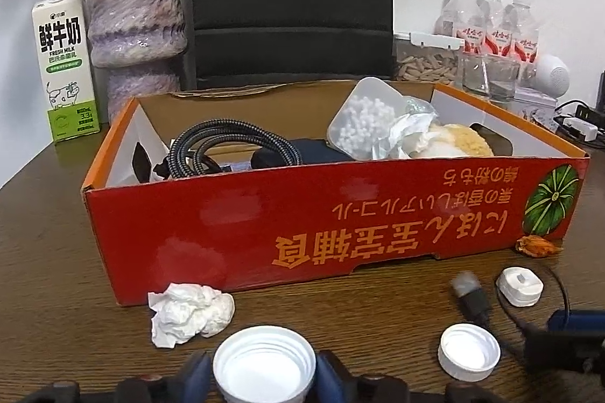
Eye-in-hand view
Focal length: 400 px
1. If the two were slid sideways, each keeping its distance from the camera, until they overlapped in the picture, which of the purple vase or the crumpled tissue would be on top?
the crumpled tissue
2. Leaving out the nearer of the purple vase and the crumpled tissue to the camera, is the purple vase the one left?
yes
